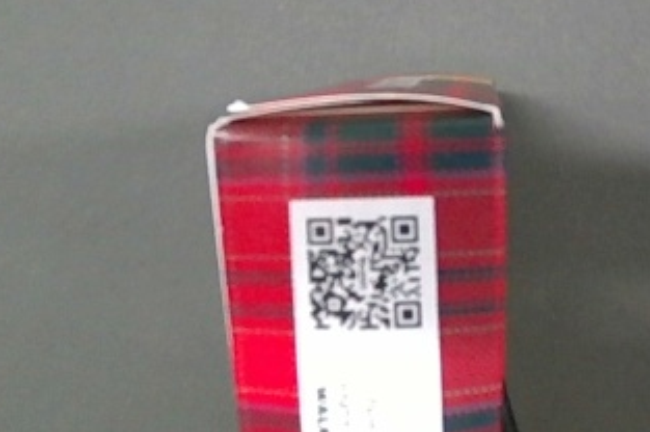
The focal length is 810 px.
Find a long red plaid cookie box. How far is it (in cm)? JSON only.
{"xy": [362, 190], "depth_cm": 10.4}
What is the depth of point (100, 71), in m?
0.234
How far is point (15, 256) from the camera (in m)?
0.246
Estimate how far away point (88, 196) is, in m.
0.241
